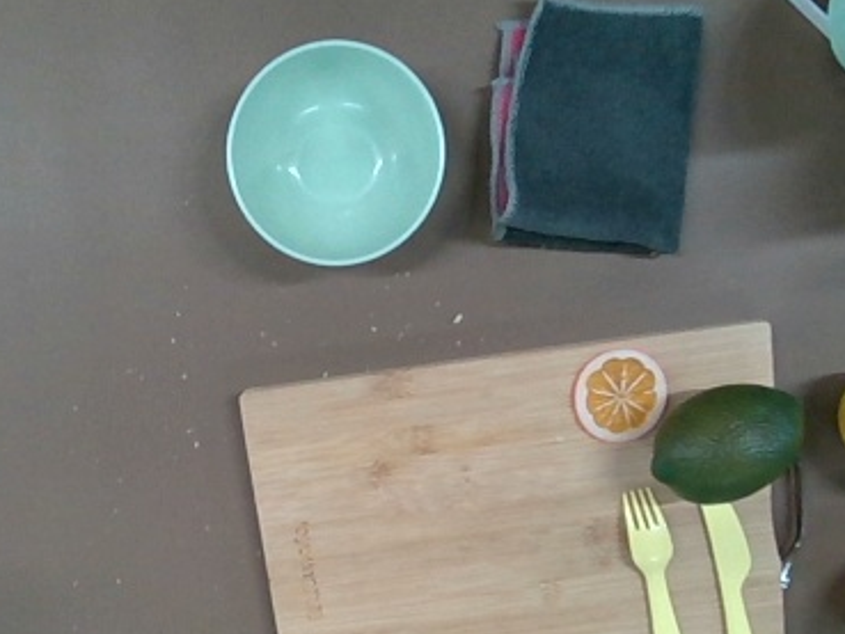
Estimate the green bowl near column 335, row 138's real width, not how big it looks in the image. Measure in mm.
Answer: About 119 millimeters.
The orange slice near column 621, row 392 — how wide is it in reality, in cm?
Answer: About 5.6 centimeters.
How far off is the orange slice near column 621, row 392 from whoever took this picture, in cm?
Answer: About 54.0 centimeters.
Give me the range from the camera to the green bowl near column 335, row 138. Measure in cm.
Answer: About 52.0 centimeters.
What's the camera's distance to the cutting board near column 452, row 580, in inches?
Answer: About 22.5 inches.
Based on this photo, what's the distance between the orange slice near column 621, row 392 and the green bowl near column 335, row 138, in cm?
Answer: About 23.1 centimeters.
